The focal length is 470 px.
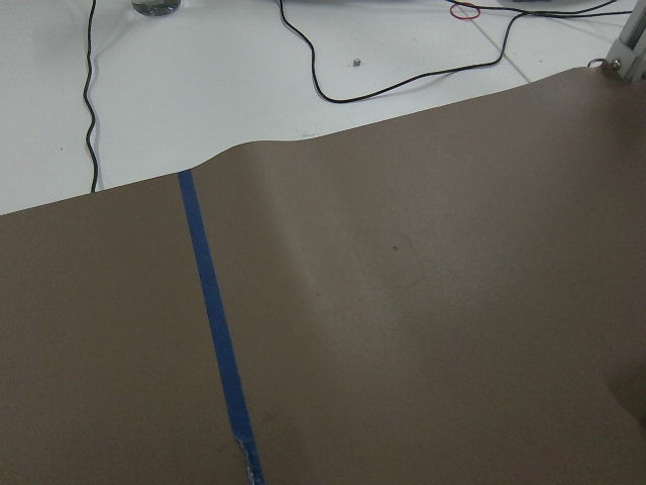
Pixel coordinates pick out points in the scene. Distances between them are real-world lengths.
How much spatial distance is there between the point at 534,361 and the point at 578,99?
0.241m

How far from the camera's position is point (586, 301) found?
0.283 meters

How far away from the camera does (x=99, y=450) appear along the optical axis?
0.792 ft

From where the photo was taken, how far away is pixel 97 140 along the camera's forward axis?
0.523 m

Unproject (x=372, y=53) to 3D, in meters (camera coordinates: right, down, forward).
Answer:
(0.064, -0.249, 0.608)

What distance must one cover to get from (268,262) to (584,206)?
0.721ft

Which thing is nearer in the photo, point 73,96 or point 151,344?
point 151,344

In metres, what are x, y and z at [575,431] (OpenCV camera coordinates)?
(0.130, 0.096, 0.240)

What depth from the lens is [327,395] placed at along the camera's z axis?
254 mm

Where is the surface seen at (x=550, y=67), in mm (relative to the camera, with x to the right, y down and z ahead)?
(285, -223, 587)

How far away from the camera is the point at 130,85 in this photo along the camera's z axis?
577 millimetres

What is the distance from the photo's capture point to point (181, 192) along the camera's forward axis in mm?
338

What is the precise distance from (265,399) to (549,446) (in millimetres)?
148

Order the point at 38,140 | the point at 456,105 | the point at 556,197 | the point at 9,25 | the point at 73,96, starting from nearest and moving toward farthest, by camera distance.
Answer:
1. the point at 556,197
2. the point at 456,105
3. the point at 38,140
4. the point at 73,96
5. the point at 9,25

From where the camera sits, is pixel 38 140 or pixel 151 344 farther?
pixel 38 140

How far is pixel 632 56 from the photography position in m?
0.376

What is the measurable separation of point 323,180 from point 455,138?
0.361 ft

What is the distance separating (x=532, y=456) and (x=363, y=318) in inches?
4.37

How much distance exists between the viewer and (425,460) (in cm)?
23.5

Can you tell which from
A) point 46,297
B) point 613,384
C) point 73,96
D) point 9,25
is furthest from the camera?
point 9,25

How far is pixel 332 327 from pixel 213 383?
2.90 inches

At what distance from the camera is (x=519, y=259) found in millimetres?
301

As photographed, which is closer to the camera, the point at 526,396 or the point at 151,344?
the point at 526,396
